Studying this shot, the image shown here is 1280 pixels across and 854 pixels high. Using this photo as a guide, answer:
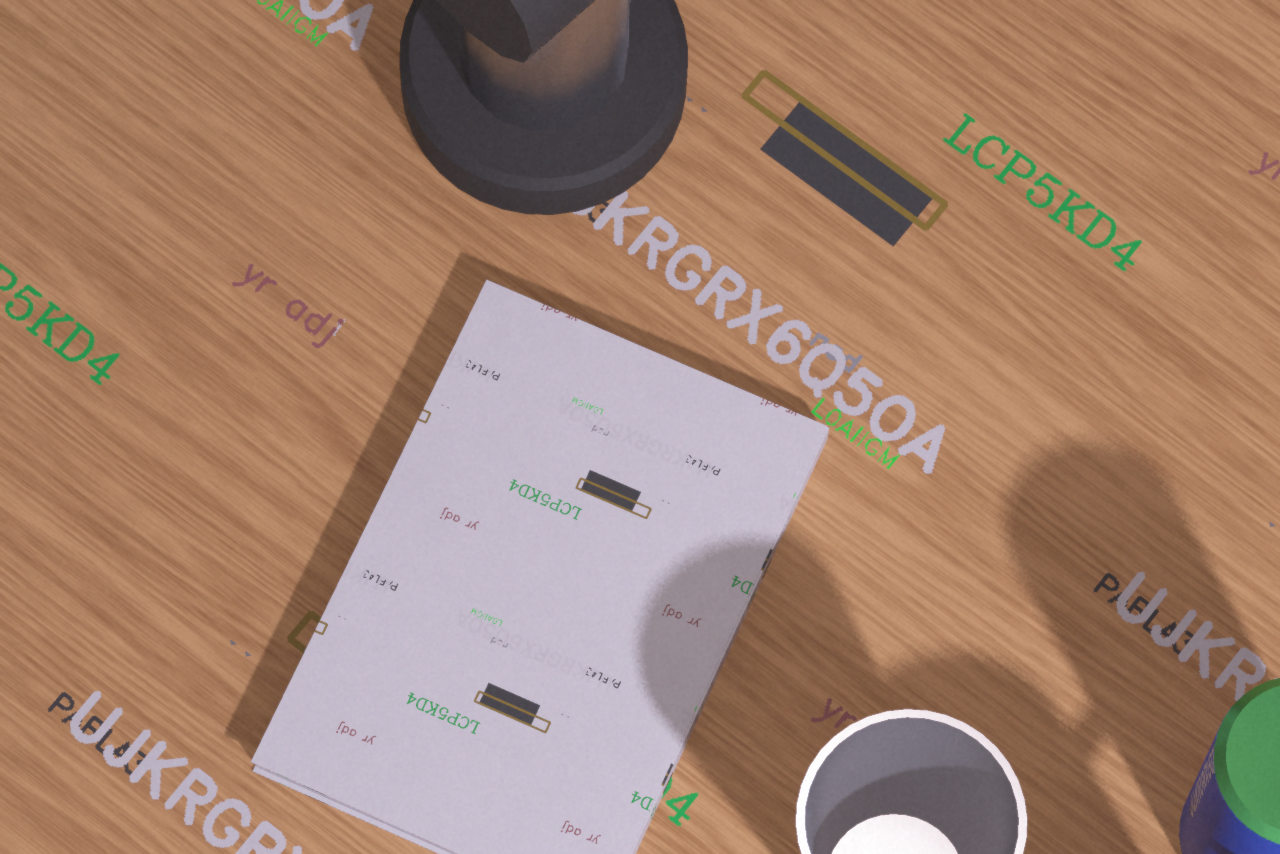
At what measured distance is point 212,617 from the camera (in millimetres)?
2115

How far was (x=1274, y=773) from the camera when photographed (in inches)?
77.78

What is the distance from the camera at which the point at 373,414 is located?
2.14 m

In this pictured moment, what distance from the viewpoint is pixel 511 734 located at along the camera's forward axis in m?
2.09

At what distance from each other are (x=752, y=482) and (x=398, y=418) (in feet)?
0.48

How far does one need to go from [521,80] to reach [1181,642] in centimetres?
34.3

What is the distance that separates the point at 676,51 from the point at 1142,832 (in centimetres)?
36.5

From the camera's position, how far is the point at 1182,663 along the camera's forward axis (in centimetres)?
211.5

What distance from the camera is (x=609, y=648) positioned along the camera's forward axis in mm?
2098

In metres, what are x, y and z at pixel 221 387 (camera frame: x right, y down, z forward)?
(-0.168, -0.016, 2.145)

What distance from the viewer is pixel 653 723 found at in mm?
2088

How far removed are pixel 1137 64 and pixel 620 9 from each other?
0.24m

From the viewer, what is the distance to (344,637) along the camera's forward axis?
2097 millimetres

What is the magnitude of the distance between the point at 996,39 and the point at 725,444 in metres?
0.21

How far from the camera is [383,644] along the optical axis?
209.7 cm

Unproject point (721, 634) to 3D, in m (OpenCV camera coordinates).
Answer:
(0.032, 0.082, 2.100)

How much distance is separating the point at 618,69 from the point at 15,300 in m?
0.26

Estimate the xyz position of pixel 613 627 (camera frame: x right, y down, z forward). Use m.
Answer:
(-0.010, 0.079, 2.100)
